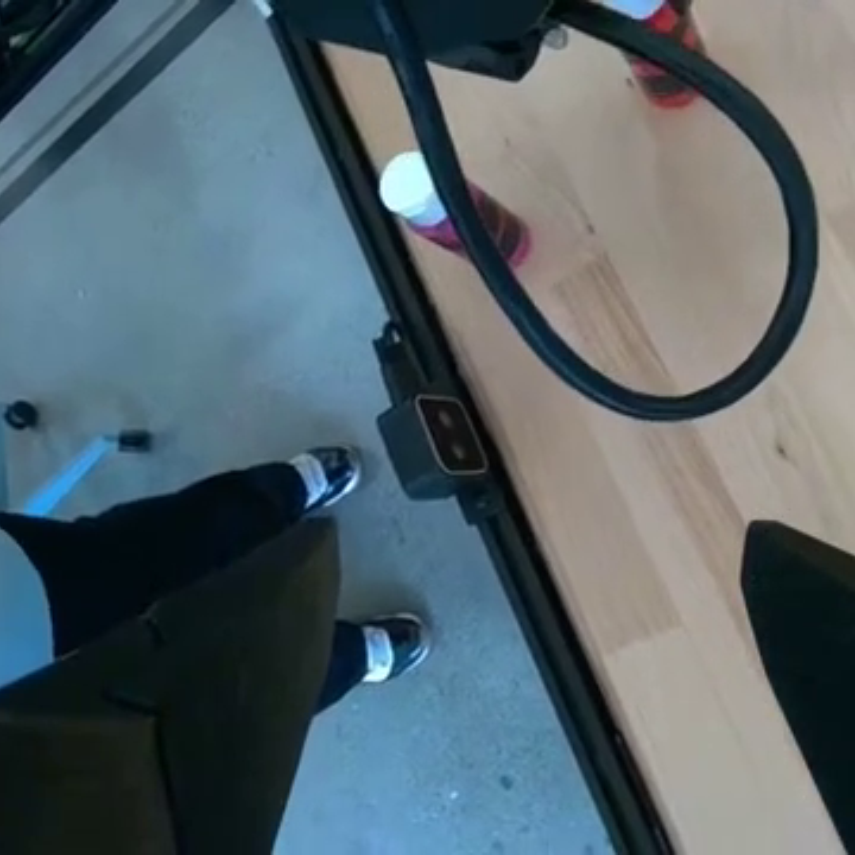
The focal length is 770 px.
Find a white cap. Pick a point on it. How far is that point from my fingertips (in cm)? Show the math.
Where the fingertips would meet: at (550, 552), depth ≈ 10.9 cm
White cap: at (409, 193), depth ≈ 32.6 cm
Ahead = object depth − fingertip depth = 32.6 − 10.9 = 21.7 cm
Right of the fingertips ≈ -3.8 cm
Down from the fingertips ≈ -11.5 cm
Straight-line distance = √(ahead² + right² + down²) = √(21.7² + (-3.8)² + (-11.5)²) = 24.9 cm
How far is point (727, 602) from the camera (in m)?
0.36
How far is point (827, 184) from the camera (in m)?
0.35
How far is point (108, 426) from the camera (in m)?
1.75
